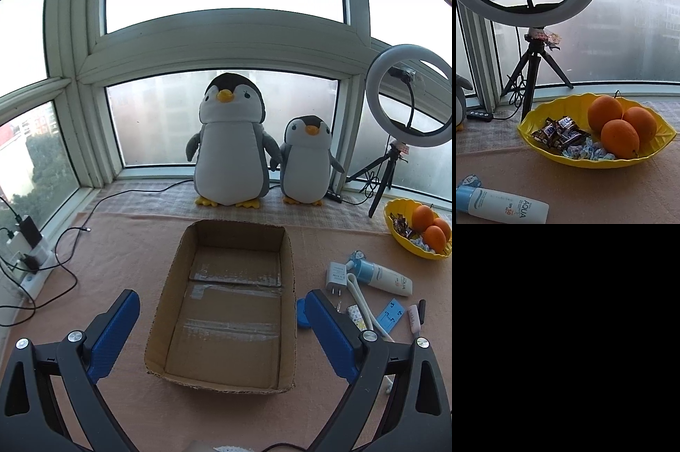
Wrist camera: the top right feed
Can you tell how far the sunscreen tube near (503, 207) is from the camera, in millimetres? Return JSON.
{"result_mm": 292}
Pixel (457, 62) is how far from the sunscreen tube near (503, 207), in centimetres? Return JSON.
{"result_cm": 39.6}
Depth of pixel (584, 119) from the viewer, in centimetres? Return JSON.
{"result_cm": 50.8}
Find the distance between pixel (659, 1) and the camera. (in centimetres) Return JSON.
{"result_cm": 56.1}
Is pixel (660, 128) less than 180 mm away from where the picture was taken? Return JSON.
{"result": false}
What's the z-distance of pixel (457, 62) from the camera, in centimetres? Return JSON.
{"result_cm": 52.5}
